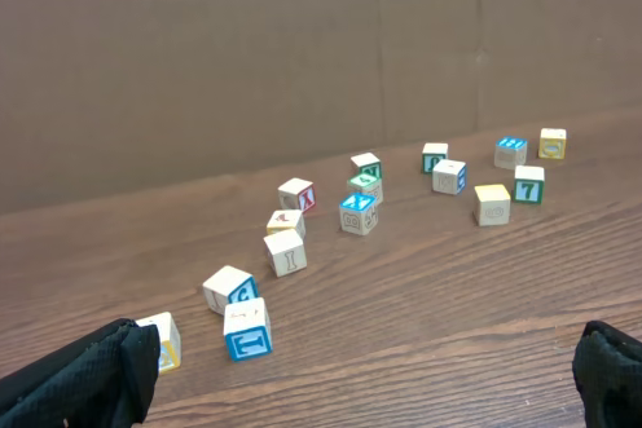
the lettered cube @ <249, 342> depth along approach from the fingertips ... 15.6 centimetres
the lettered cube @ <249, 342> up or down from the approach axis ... down
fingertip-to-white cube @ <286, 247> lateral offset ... 5.7 centimetres to the left
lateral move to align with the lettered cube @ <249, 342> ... 7.3 centimetres to the left
